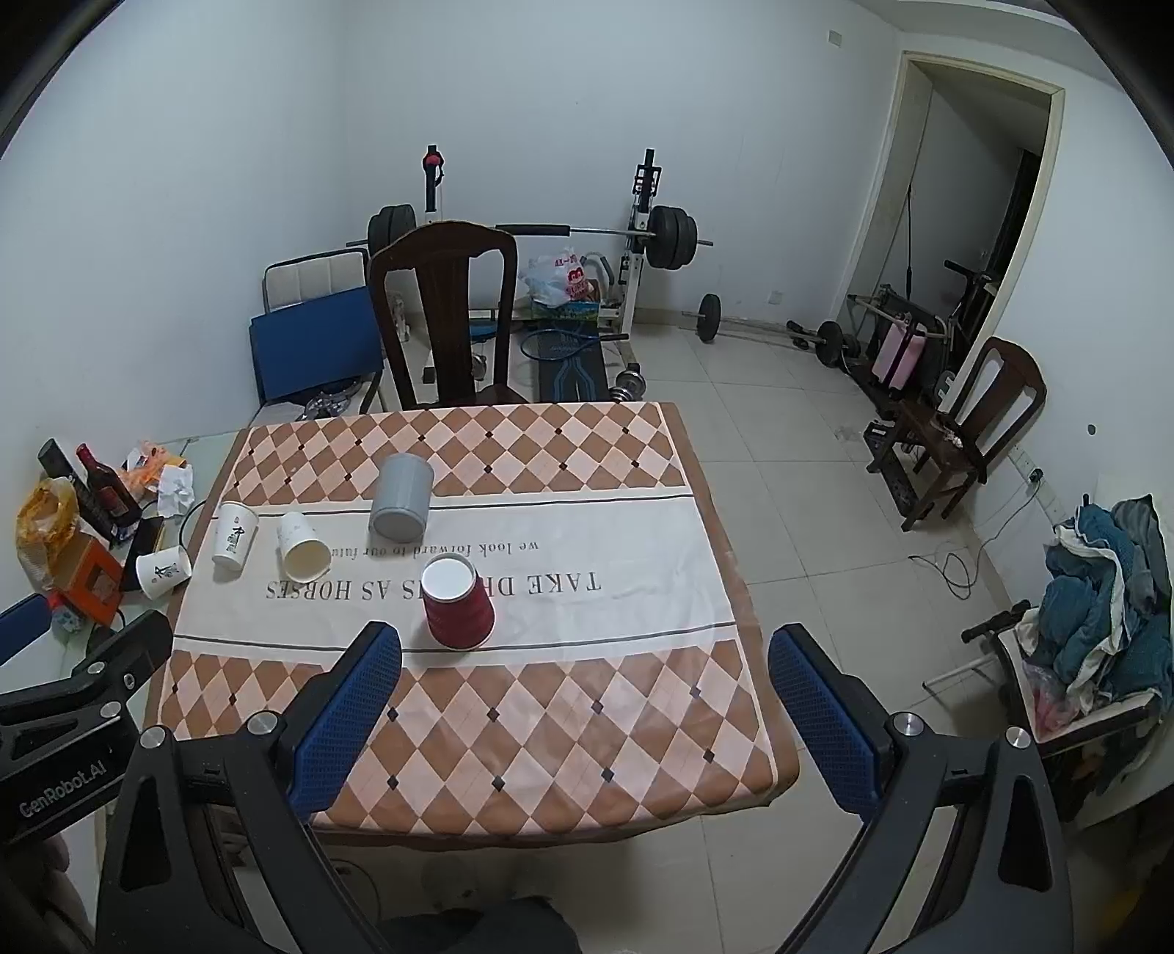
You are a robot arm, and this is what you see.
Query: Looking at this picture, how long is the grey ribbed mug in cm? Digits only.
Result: 12.4
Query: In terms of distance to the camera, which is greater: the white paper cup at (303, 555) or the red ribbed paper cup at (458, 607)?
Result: white paper cup
